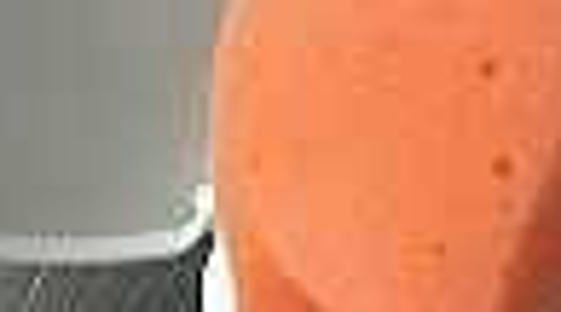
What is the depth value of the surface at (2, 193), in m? 0.351
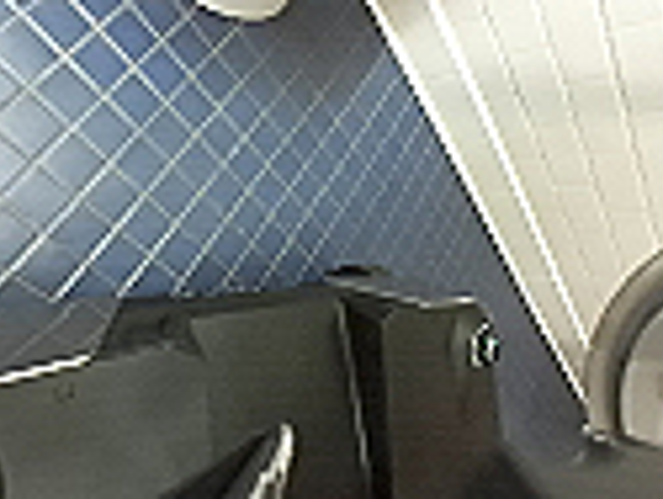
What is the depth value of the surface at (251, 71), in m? 0.686
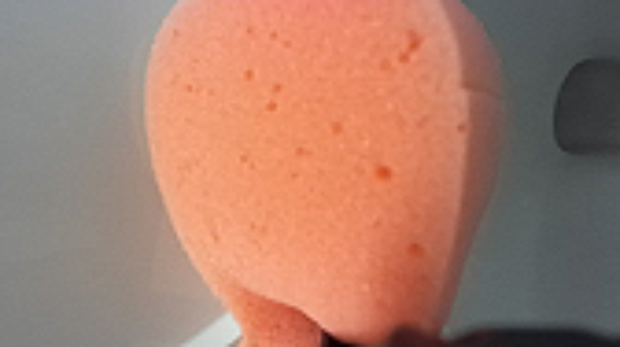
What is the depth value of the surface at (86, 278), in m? 0.168
